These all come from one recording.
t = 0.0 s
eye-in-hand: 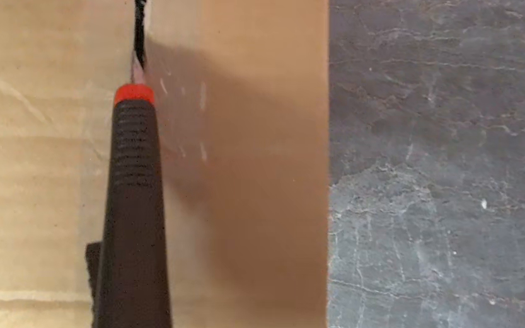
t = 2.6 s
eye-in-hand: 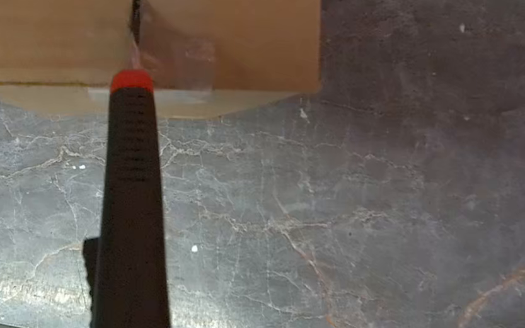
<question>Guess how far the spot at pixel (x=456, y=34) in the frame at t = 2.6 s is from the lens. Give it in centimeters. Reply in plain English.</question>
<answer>Depth: 38.5 cm.</answer>
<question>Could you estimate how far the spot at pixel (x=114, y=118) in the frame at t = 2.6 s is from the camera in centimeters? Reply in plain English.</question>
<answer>It's about 9.9 cm away.</answer>
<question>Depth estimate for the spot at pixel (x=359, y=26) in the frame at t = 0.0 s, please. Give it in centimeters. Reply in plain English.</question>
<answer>The depth is 35.2 cm.</answer>
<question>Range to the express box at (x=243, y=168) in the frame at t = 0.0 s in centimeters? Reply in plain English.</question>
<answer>I'd estimate 15.1 cm.</answer>
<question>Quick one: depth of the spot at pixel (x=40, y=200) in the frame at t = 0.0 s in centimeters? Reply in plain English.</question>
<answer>Roughly 13.0 cm.</answer>
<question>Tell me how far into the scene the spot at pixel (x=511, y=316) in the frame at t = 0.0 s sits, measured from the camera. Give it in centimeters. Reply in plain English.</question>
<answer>37.7 cm or so.</answer>
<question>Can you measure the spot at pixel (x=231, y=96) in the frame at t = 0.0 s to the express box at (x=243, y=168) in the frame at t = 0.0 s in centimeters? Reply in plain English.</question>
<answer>That's roughly 2.4 cm.</answer>
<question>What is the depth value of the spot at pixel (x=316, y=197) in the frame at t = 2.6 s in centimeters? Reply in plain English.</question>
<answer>Somewhere near 35.2 cm.</answer>
